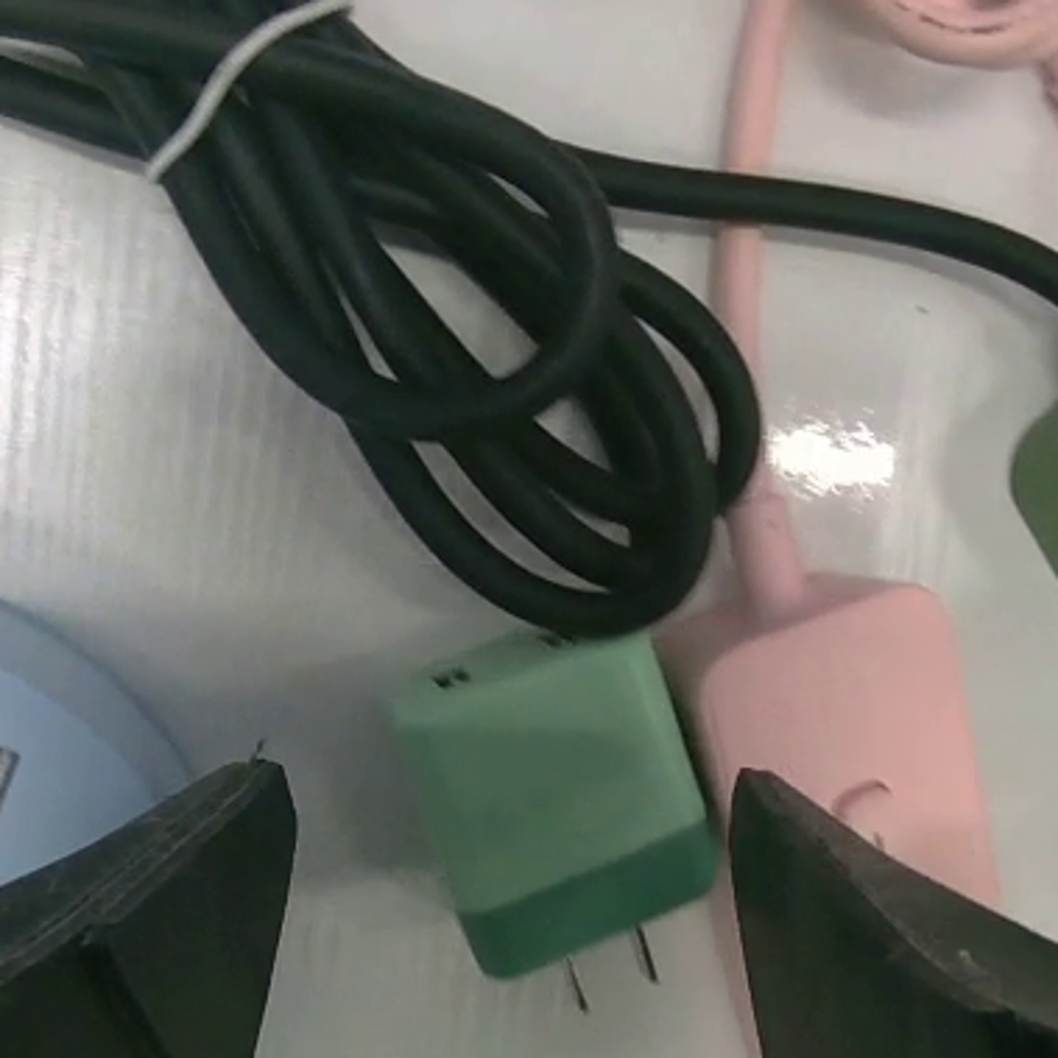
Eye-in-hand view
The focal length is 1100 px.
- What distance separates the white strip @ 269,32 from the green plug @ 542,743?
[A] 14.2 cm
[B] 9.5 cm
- [B]
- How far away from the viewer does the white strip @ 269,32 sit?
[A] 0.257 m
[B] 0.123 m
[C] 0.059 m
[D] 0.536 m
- [B]
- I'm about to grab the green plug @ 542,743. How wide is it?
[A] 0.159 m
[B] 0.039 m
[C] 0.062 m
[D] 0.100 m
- [B]
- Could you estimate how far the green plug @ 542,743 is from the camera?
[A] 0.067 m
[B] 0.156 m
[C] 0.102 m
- [B]
